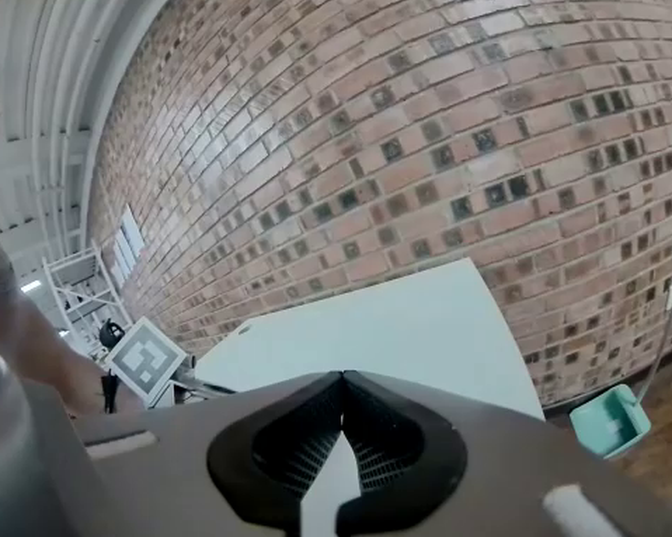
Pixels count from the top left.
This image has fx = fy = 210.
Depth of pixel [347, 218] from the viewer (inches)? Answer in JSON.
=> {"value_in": 20.7}
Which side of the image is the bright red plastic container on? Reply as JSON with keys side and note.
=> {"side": "right", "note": "the container is teal, not red"}
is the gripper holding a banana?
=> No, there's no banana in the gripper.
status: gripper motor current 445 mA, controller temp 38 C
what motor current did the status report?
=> 445 mA
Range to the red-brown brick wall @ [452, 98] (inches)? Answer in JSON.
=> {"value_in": 13.4}
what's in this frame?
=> A wide-angle wrist or gripper camera view of a black-fingered gripper in front of a white surface, with a brick wall behind, a square marker and a white rack to the left, and a teal container at the right.
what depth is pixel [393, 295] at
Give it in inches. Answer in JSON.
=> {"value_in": 17.5}
